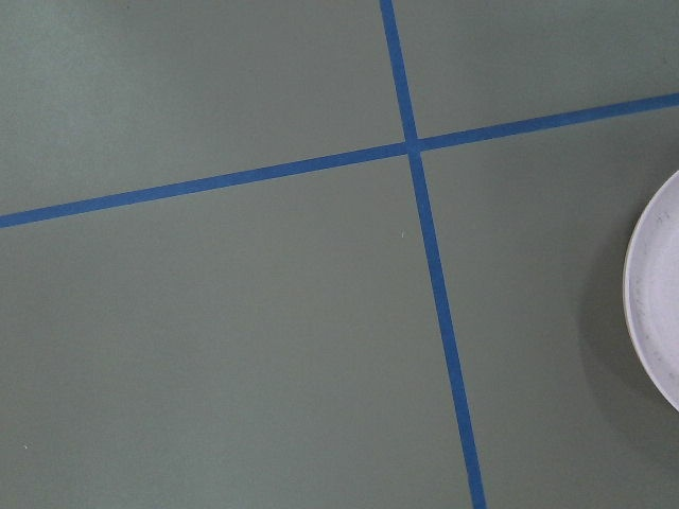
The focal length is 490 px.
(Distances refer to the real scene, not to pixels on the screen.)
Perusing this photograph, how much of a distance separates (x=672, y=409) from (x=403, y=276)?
0.225m

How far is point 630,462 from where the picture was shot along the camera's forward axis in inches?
14.52

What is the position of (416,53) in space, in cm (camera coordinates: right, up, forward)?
(6.1, 16.2, 39.3)

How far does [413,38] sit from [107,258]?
0.300 m

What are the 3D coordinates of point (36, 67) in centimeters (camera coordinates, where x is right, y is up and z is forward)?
(-25.1, 15.7, 40.6)

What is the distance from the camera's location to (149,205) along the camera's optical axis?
0.395m

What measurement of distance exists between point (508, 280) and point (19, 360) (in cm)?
39.1

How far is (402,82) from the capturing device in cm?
39.2

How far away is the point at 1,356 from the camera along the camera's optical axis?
39.3cm

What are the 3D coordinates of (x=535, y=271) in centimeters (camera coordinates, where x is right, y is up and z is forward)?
(15.0, -1.1, 38.0)

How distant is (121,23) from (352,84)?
0.648 feet

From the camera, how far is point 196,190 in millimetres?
394

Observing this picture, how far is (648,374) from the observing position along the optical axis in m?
0.337

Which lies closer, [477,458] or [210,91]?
[477,458]

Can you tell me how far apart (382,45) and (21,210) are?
0.321m

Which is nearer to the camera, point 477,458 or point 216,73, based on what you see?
point 477,458

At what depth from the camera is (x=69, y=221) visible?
1.303 ft

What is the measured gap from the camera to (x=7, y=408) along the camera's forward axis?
0.391 meters

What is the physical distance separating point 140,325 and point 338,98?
0.239 meters

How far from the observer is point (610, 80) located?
385 mm
